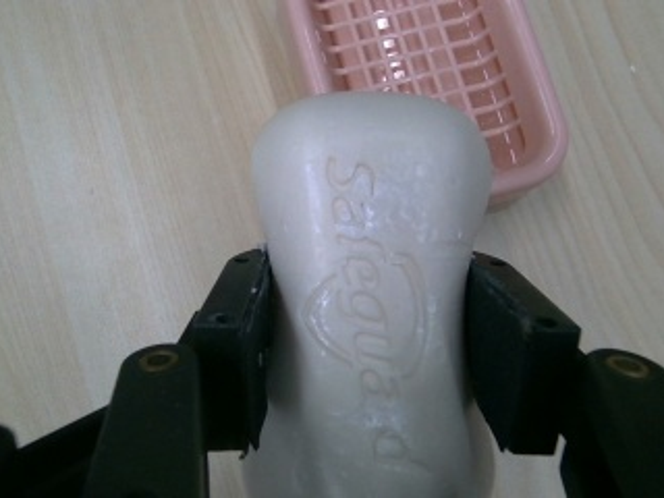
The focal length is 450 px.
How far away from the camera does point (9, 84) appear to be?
0.612 ft

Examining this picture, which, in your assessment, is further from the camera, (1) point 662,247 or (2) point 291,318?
(1) point 662,247

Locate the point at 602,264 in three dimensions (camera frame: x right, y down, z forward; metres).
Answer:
(0.113, 0.006, 0.190)

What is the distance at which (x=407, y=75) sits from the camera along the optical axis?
0.181 metres

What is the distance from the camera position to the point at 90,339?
0.572 feet

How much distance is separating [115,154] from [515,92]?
0.529 ft

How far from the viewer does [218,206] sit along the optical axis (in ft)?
0.605

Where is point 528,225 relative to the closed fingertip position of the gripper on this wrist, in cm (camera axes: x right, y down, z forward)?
(7.6, -1.6, 7.8)

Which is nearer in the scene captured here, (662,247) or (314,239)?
(314,239)

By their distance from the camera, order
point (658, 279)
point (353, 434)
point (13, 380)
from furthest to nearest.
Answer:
point (658, 279) > point (13, 380) > point (353, 434)

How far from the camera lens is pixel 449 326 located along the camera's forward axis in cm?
7.3

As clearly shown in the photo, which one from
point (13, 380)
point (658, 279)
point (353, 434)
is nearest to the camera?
point (353, 434)

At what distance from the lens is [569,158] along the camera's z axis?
196mm

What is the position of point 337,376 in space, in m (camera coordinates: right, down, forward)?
(0.001, 0.019, 0.067)

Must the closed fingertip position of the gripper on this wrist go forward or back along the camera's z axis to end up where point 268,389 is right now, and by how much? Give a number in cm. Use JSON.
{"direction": "back", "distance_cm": 3.6}

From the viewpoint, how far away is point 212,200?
0.184 metres

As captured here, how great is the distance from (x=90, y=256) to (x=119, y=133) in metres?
0.053

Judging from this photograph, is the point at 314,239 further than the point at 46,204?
No

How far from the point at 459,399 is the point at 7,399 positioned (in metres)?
0.179

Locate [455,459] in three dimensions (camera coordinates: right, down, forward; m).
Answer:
(0.019, 0.032, 0.068)

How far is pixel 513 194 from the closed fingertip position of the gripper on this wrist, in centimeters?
8.2

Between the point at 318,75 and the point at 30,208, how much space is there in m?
0.128

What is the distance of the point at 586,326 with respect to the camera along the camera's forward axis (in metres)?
0.186

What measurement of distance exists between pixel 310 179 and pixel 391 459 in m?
0.044

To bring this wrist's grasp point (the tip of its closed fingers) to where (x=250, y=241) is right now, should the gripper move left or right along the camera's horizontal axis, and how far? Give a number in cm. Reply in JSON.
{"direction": "left", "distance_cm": 3.9}

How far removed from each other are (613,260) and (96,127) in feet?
0.733

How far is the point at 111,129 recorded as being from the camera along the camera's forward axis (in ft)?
0.611
